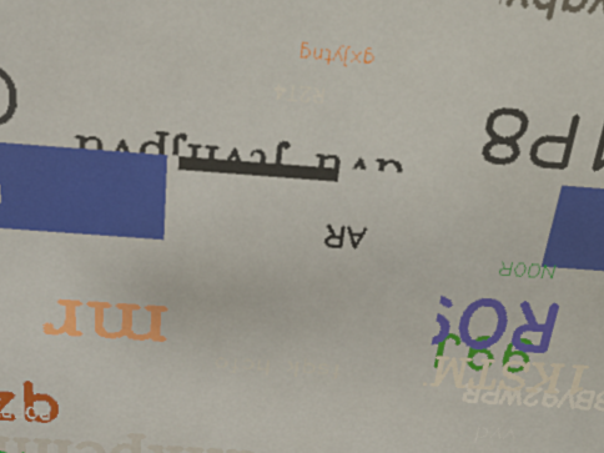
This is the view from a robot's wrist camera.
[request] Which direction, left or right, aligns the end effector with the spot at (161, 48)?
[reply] Left, no doubt.
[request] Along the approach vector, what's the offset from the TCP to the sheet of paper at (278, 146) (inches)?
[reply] 1.2 in ahead.
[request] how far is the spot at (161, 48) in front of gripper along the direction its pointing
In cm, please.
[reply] 3.0 cm.
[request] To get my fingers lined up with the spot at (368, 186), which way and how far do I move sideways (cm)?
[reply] Maybe 1.3 cm right.
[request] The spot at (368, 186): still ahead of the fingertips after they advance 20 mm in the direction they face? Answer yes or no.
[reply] yes
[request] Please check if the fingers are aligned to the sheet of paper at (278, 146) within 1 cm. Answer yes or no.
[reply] no
